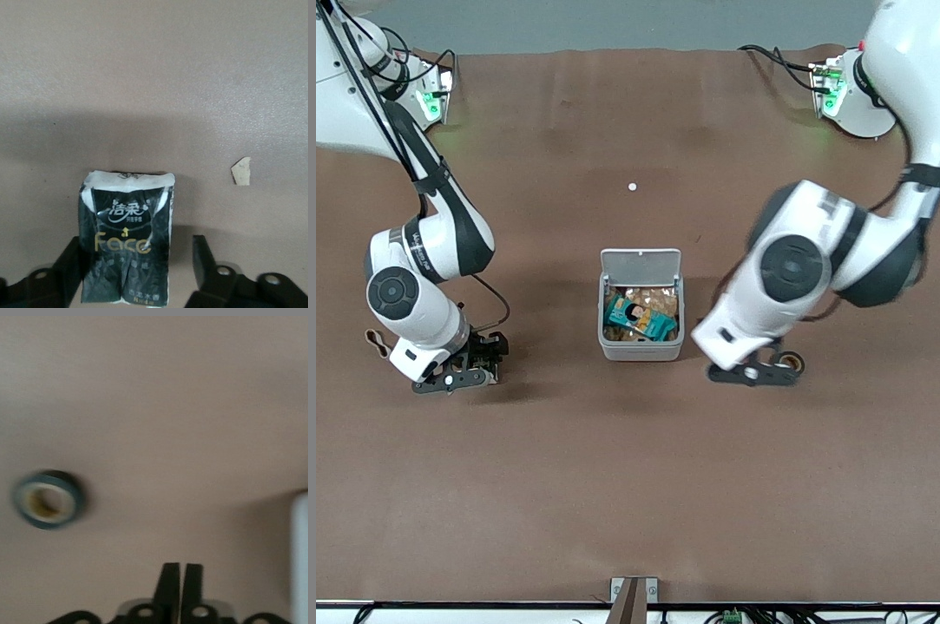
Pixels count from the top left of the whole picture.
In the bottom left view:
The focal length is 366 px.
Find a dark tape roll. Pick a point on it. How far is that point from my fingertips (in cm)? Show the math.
Where the fingertips would meet: pixel (181, 601), depth ≈ 16.4 cm
Dark tape roll: pixel (48, 499), depth ≈ 31.5 cm
Ahead = object depth - fingertip depth = 31.5 - 16.4 = 15.1 cm
Right of the fingertips ≈ -12.5 cm
Down from the fingertips ≈ -3.0 cm
Total distance = √(ahead² + right² + down²) = √(15.1² + (-12.5)² + (-3.0)²) = 19.8 cm
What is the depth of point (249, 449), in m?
0.308
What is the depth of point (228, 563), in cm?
33.4
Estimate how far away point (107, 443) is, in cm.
30.5
